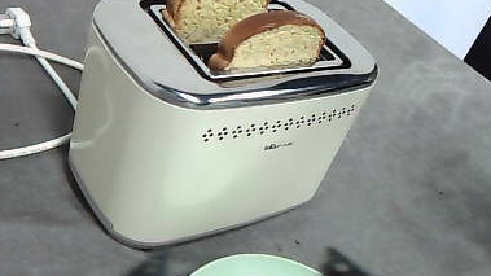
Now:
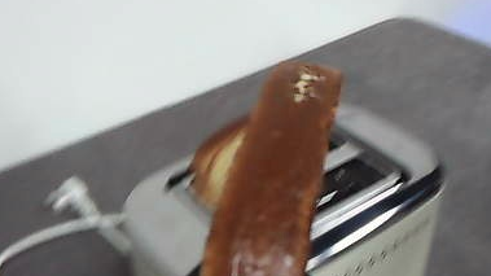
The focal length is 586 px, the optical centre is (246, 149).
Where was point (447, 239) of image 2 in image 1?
[349, 160]
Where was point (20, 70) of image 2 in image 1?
out of view
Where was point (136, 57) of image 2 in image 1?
out of view
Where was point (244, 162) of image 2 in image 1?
moved
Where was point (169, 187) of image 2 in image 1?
[140, 6]
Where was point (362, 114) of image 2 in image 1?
[318, 14]
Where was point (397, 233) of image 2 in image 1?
[325, 106]
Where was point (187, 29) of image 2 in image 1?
out of view
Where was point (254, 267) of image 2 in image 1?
moved
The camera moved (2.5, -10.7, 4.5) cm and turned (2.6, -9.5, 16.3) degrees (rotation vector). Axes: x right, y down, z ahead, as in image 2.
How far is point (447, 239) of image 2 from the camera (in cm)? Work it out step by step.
Match in image 1: (349, 160)
Lens distortion: small
Without the rotation = (349, 160) rotated by (-2.6, 9.5, -16.3) degrees = (455, 143)
Shift in y = 143 - 239 = -96 px
Pixels from centre = 143 - 149 = -6 px
Depth = (focal length * move down - pixels from centre * move ahead) / shift = (586 * (-10.7) - (-6) * 4.5) / (-96) = (-6270.2 - (-27)) / (-96) = -6243.2 / (-96) = 65.0 cm
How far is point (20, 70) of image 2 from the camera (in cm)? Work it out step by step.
Match in image 1: out of view, so can't triangulate
Estimated depth ~ 72.9 cm
